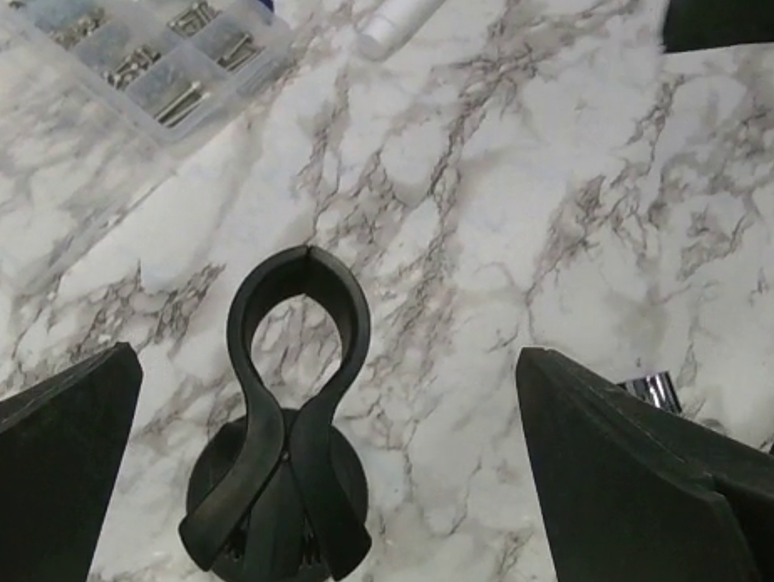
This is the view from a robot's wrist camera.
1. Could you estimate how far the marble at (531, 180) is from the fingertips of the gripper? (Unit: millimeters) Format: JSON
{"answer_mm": 405}
